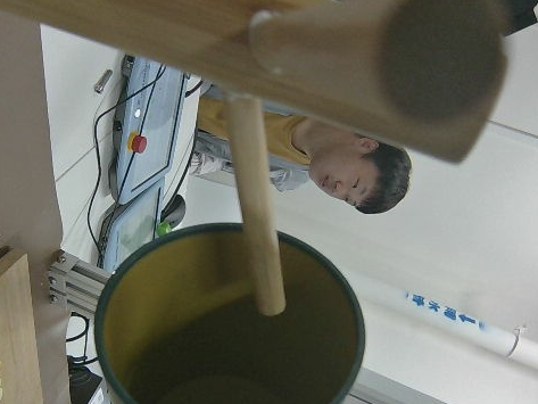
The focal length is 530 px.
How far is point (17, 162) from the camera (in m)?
0.470
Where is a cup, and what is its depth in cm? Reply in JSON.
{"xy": [229, 393], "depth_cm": 21.0}
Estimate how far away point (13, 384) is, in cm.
59.2
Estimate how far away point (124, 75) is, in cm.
83.1
